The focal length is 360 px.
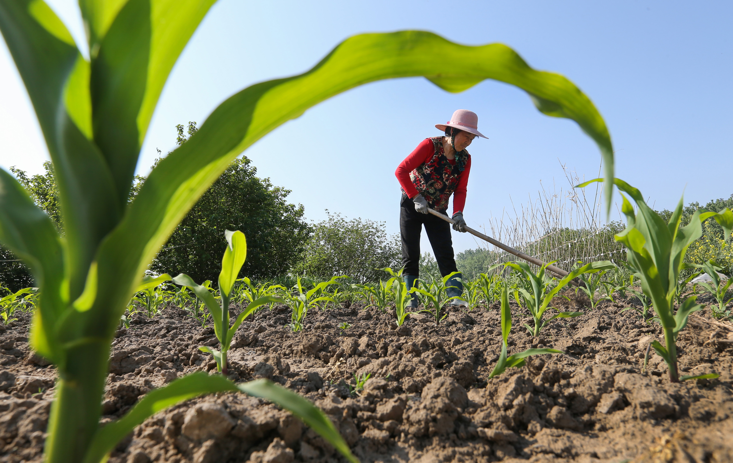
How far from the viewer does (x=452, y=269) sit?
3.68 metres

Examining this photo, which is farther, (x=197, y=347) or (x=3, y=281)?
(x=3, y=281)

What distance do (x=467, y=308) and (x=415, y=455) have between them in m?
2.23

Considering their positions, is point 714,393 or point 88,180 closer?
point 88,180

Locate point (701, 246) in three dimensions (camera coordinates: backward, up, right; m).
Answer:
(-11.03, -0.47, 10.36)

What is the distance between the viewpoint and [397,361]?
1396 mm

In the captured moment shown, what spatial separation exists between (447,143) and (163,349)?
293 centimetres

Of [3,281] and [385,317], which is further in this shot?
[3,281]

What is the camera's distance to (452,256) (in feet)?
12.1

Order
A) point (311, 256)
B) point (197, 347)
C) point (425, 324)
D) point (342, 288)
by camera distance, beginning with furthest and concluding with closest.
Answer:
point (311, 256)
point (342, 288)
point (425, 324)
point (197, 347)

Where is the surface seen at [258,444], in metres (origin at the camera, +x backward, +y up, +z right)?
(-0.89, -0.53, -0.27)

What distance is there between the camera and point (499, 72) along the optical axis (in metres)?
0.53

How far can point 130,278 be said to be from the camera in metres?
0.54

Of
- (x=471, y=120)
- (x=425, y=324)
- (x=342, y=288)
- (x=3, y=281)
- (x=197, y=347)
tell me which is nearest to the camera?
(x=197, y=347)

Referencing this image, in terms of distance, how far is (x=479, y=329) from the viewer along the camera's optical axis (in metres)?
2.02

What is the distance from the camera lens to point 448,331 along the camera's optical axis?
2.10 metres

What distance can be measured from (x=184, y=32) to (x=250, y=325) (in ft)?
7.08

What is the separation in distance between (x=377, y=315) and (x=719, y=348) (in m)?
1.90

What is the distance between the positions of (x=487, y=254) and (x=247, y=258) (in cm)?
735

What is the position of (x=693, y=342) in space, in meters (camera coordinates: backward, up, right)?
(-1.47, -0.46, 1.35)

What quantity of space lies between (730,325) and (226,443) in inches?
82.3

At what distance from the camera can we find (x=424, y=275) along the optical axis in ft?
22.5

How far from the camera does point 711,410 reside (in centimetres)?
93
